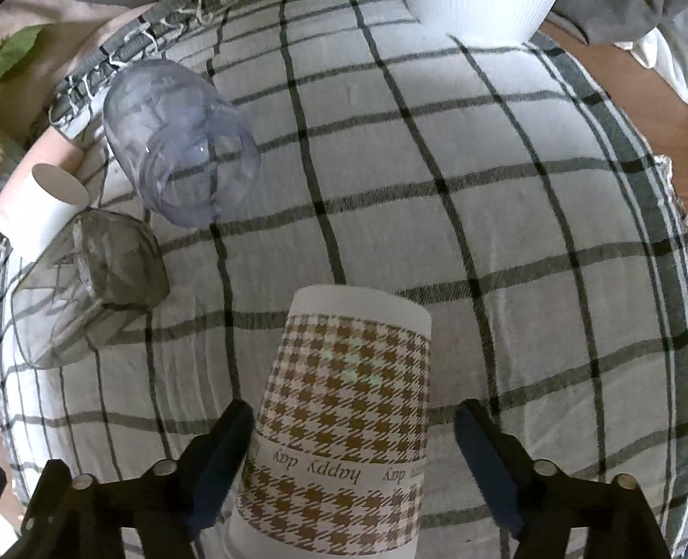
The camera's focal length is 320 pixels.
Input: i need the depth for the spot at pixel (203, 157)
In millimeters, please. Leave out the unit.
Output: 128
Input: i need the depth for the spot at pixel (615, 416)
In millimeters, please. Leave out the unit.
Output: 103
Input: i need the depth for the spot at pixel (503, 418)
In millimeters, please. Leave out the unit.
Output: 117
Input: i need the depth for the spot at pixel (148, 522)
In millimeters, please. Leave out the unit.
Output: 45
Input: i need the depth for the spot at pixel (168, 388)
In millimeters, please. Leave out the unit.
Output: 149
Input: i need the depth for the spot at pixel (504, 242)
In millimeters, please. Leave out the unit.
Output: 136
